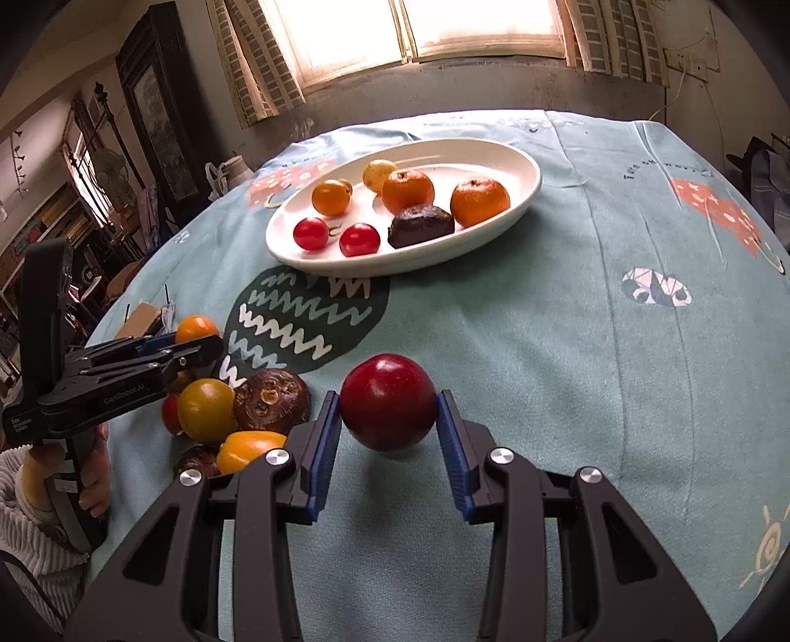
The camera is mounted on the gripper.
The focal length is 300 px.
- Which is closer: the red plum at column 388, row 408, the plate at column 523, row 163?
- The red plum is nearer the lens.
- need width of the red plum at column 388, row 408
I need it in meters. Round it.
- My estimate is 0.04 m.
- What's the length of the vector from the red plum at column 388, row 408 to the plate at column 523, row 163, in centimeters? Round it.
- Roughly 25 cm in a straight line.
